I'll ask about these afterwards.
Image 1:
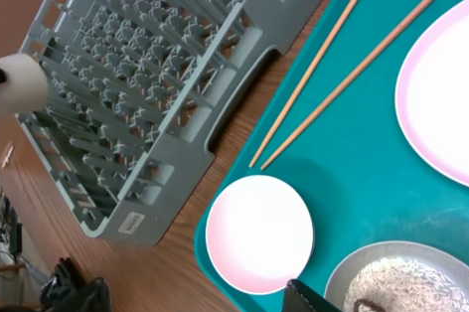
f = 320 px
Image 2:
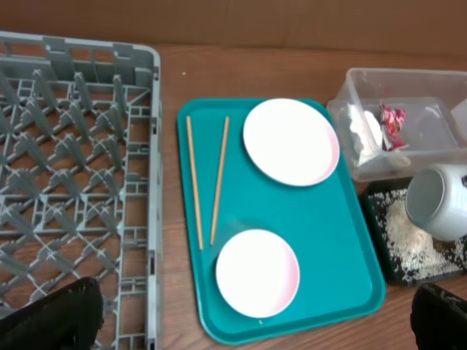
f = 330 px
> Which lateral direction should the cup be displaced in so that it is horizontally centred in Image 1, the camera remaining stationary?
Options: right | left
right
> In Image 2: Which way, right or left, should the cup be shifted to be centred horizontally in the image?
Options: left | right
left
